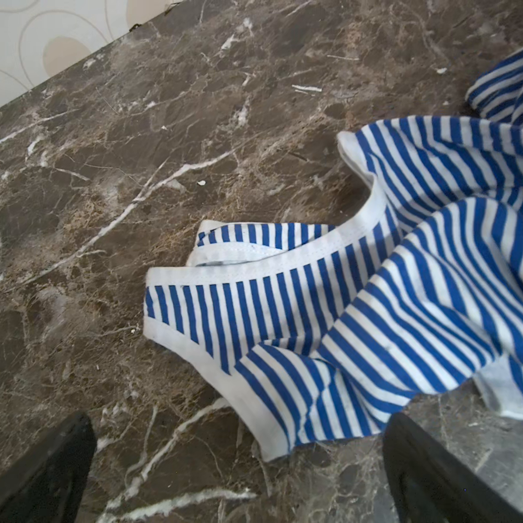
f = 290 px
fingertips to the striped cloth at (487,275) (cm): 14
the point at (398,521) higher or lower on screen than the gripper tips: lower
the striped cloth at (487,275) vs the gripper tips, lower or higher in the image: higher
